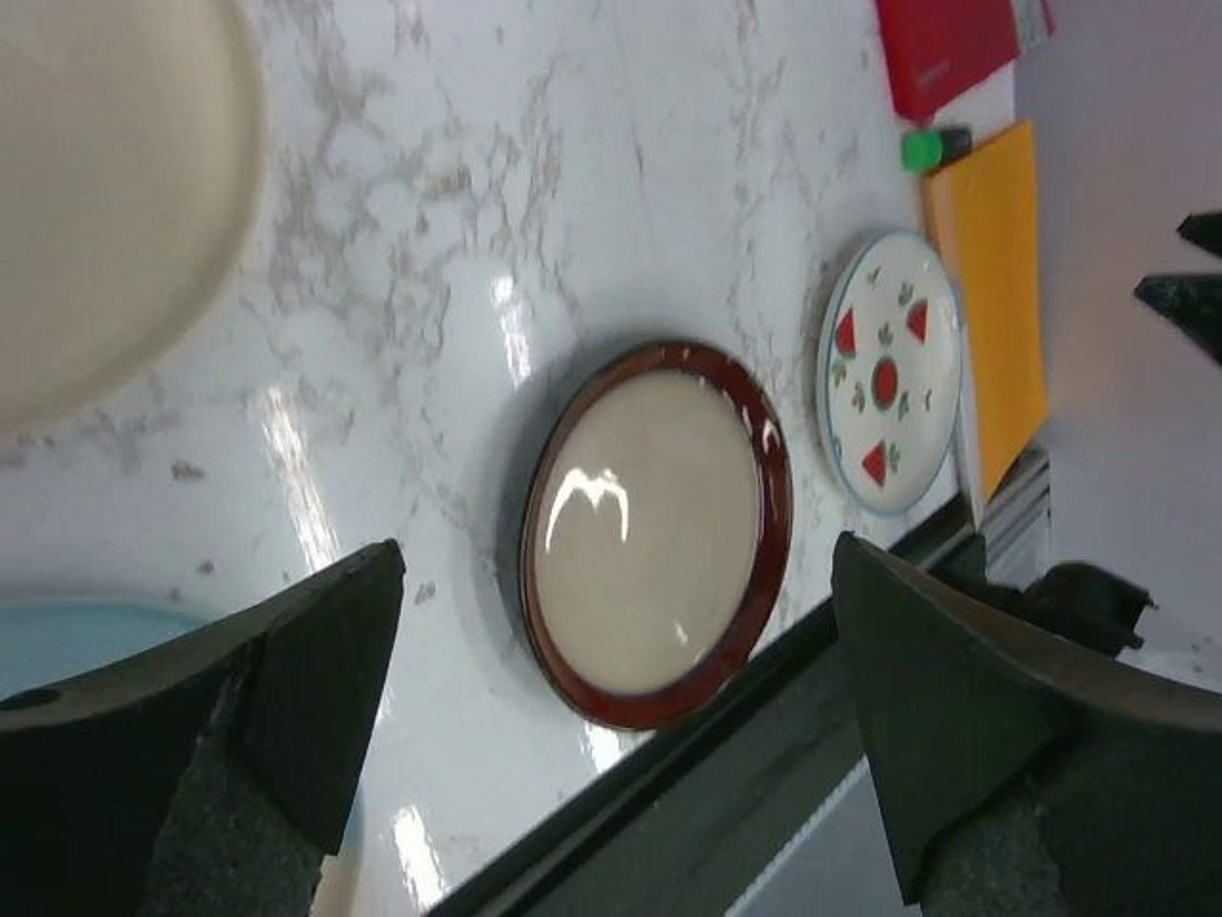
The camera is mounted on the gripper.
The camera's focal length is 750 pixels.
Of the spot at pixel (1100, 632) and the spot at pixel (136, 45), the spot at pixel (1100, 632) is higher.
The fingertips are 17.0 cm off the work surface.
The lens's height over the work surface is 27.8 cm.
